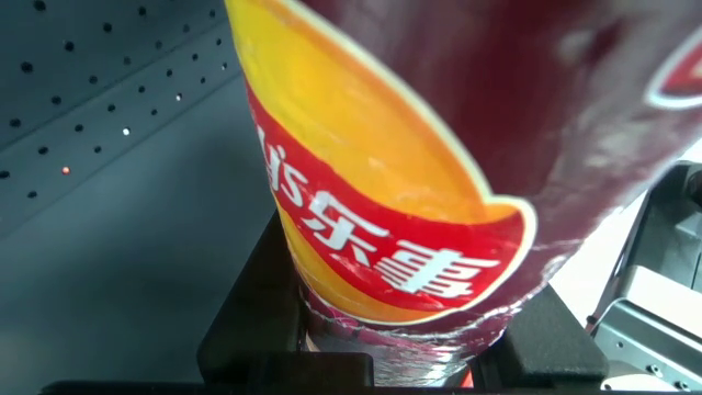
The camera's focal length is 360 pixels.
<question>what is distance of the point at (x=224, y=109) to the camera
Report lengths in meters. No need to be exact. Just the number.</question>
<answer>0.32</answer>
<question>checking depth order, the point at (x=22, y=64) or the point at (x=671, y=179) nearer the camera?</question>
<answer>point at (x=22, y=64)</answer>
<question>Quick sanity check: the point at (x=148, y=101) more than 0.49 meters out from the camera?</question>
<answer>no</answer>
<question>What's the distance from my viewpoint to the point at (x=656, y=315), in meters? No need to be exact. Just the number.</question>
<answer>0.37</answer>
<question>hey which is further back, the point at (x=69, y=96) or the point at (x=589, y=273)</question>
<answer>point at (x=589, y=273)</answer>
